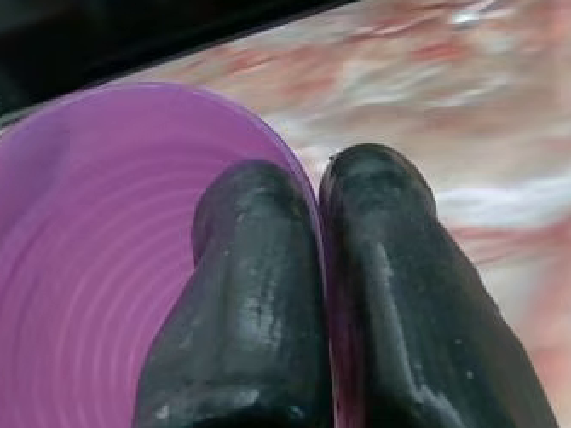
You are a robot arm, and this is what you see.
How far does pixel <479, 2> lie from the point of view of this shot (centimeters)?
72.1 cm
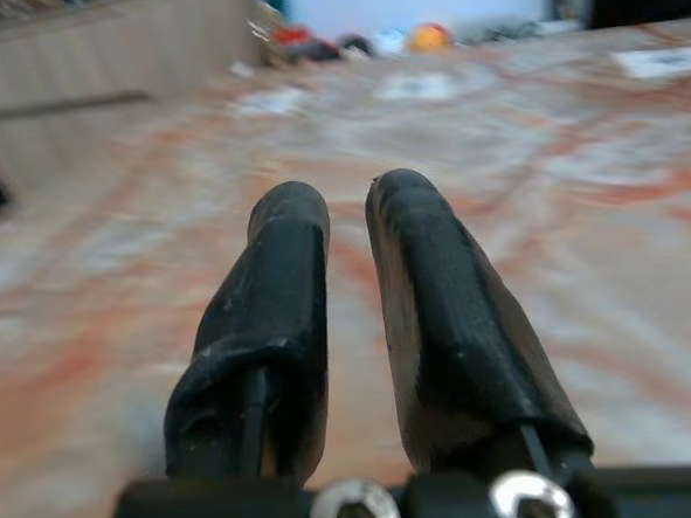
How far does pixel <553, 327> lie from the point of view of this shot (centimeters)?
27.1 cm
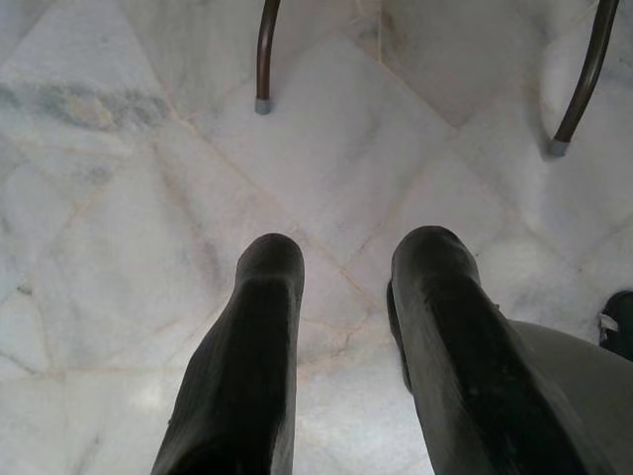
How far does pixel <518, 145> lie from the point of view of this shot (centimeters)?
60.9 cm
